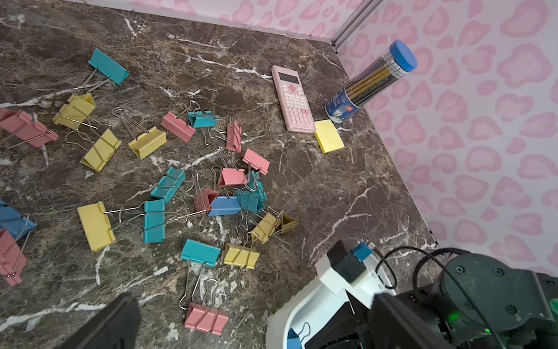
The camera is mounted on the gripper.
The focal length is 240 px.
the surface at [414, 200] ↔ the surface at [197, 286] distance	73.4 cm
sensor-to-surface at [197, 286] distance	32.9 cm
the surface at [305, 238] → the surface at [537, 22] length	64.3 cm
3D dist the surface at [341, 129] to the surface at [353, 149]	5.9 cm
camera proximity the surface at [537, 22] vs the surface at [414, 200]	the surface at [537, 22]
